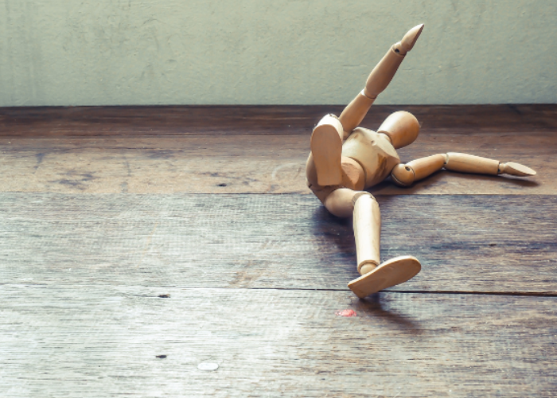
Find the depth of the spot at (459,169). Report lengths in cm. Just the number. Answer: 75.3
Find the depth of the wooden artist mannequin at pixel (375,163). Report lengths in cm. Just the number. Answer: 68.7
Find the depth of the spot at (332,271). Report lengths in cm. Just the number. Answer: 60.0
Find the depth of the spot at (196,149). Report lengths in cm. Just the number. Answer: 84.6
Find the depth of the spot at (137,336). Report lengths in cm. Just the number. Answer: 53.8
